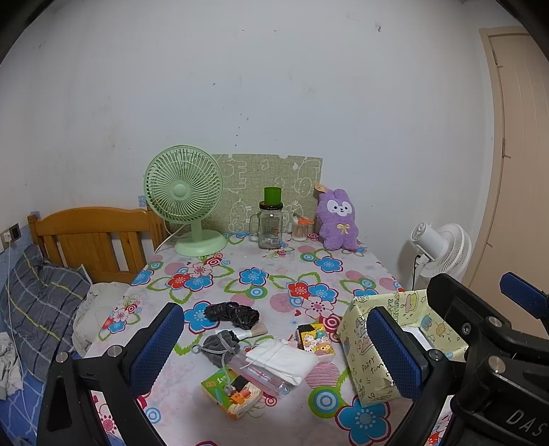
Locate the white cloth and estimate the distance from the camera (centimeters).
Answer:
[281, 360], 25.1 centimeters

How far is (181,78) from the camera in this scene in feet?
1.950

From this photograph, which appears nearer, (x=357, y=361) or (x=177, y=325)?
(x=177, y=325)

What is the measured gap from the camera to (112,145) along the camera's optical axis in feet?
2.084

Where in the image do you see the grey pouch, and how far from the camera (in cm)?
(221, 347), 28.9 cm

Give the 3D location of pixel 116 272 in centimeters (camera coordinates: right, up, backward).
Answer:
(-71.1, -20.4, -78.0)

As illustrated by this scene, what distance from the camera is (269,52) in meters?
0.595

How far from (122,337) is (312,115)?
81.6 centimetres

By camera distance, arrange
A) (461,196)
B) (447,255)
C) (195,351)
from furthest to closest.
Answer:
(461,196) > (447,255) > (195,351)

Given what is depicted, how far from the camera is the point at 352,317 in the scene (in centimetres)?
29.6

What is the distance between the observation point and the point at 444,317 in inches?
2.71

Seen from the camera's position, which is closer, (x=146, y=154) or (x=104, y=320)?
(x=104, y=320)

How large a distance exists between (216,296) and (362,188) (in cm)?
64.6

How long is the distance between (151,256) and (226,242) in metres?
0.367

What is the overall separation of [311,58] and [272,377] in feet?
2.894

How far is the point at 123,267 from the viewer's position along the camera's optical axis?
792mm

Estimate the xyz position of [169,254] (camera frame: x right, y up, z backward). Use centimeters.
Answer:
(-32.5, -9.3, -61.7)

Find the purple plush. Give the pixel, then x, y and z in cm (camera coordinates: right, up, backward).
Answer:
(338, 220), at (20.6, 0.9, -69.0)

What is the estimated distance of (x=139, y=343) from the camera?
6.7 centimetres

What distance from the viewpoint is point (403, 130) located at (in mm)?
720
